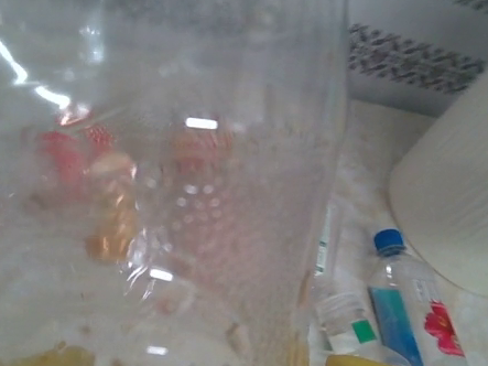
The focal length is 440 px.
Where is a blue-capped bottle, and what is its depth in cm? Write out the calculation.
Location: (415, 325)
Edges: (378, 321), (440, 298)
Size in the image = √((440 - 378)² + (321 - 298)²) = 66 px
Physical size ≈ 6.2 cm
Depth = focal length × physical size / size in the image = 440 × 6.2 / 66 = 41.3 cm
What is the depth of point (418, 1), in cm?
56.5
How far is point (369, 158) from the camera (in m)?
0.604
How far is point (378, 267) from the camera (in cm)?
47.1
